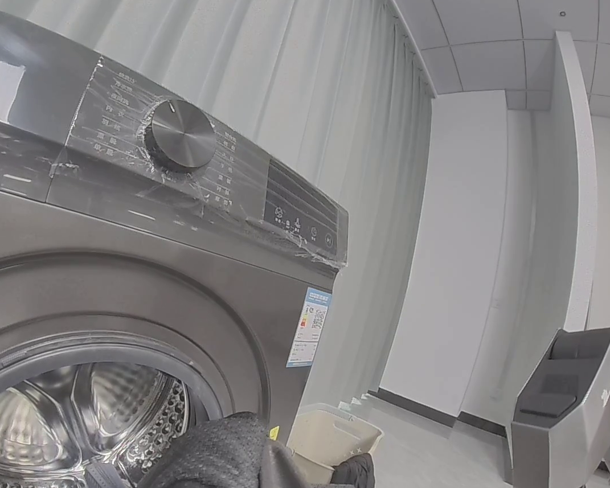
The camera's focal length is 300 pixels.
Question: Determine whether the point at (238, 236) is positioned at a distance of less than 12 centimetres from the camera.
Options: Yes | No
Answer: No

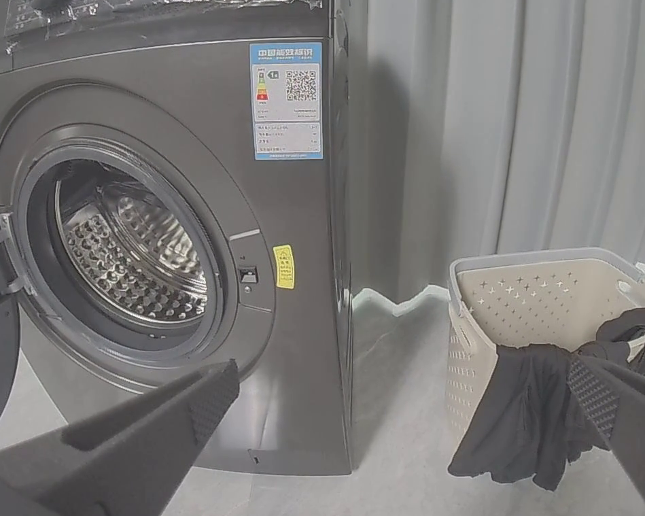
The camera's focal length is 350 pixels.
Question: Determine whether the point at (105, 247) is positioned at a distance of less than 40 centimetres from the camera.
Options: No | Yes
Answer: No

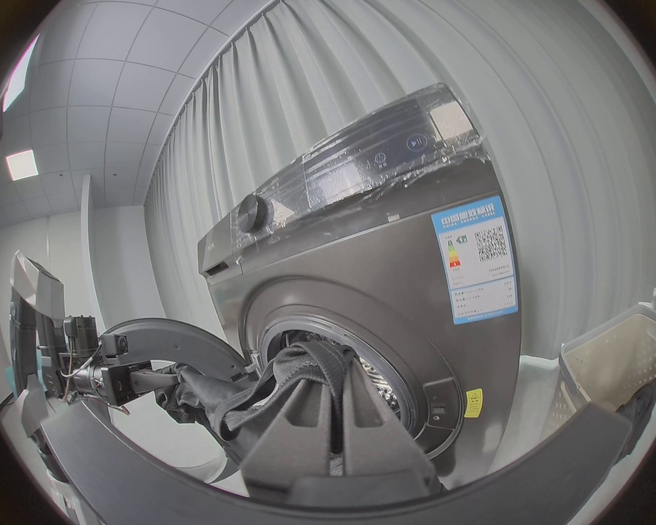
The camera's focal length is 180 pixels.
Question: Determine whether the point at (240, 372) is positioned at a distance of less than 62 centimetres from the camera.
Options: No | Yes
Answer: Yes

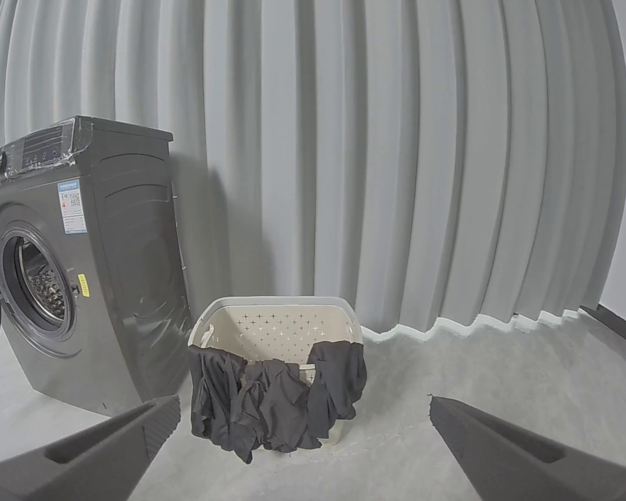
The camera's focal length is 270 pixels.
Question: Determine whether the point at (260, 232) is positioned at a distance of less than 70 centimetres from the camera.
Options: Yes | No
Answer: No

